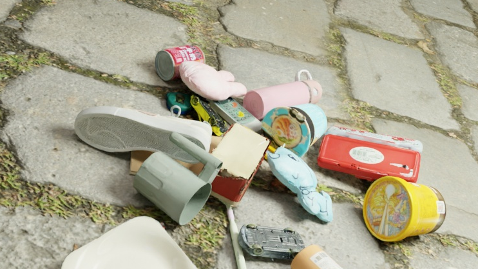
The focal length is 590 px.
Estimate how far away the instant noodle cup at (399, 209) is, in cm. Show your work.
Edge pixels: (362, 209), (446, 209)
Actual size across the view ≈ 15.7 cm
Size in the image = 446 − 362 = 84 px
Depth = focal length × actual size / size in the image = 590 × 15.7 / 84 = 110.3 cm
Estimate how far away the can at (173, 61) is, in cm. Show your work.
Edge pixels: (155, 68), (203, 54)
Actual size across the view ≈ 11.0 cm
Size in the image = √((203 − 155)² + (68 − 54)²) = 50 px
Depth = focal length × actual size / size in the image = 590 × 11.0 / 50 = 129.8 cm
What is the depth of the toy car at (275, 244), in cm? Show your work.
Edge pixels: (238, 238), (304, 246)
Actual size across the view ≈ 11.0 cm
Size in the image = √((304 − 238)² + (246 − 238)²) = 66 px
Depth = focal length × actual size / size in the image = 590 × 11.0 / 66 = 98.3 cm
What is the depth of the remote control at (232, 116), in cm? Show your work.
Edge pixels: (210, 101), (260, 130)
Actual size across the view ≈ 12.2 cm
Size in the image = √((260 − 210)² + (130 − 101)²) = 58 px
Depth = focal length × actual size / size in the image = 590 × 12.2 / 58 = 124.1 cm
